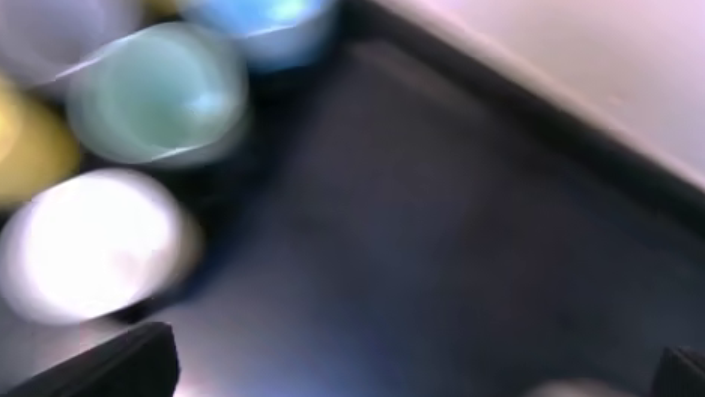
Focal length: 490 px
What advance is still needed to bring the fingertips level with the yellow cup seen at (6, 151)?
0.163 m
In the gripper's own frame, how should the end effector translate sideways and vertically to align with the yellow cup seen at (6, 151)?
Left 0.218 m; down 0.028 m
